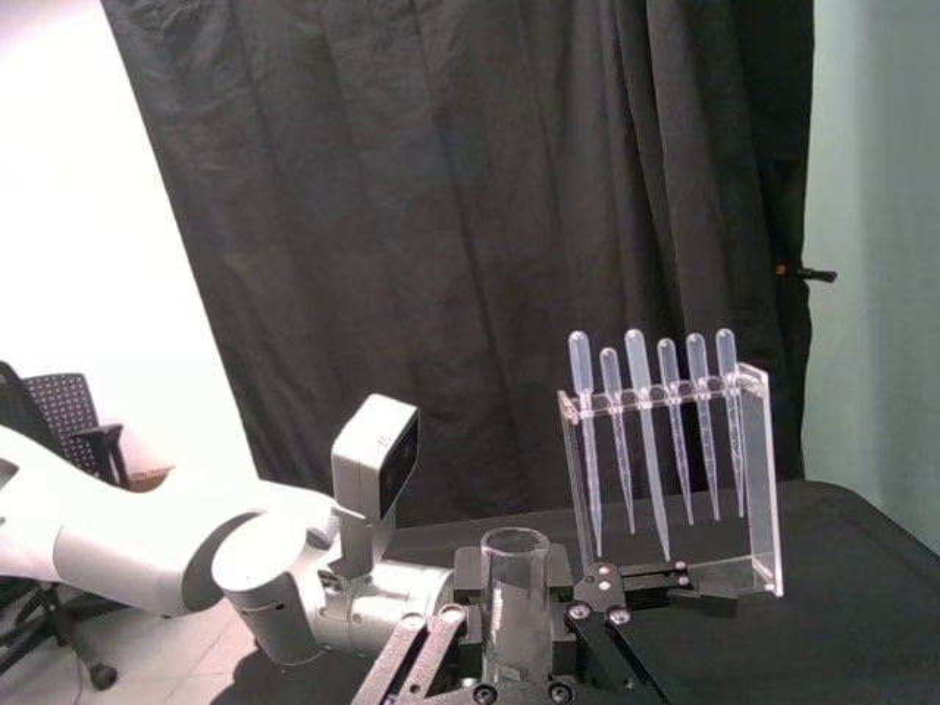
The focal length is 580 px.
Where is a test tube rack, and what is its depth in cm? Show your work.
Location: (739, 388)
Endpoints: (569, 471), (773, 457)
Apparent size = sqrt((773 - 569)**2 + (471 - 457)**2) = 204 px
Actual size ~ 16.1 cm
Depth = focal length * actual size / apparent size = 580 * 16.1 / 204 = 45.8 cm
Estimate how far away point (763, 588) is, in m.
0.484
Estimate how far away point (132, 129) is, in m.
2.154
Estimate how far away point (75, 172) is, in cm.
226.3
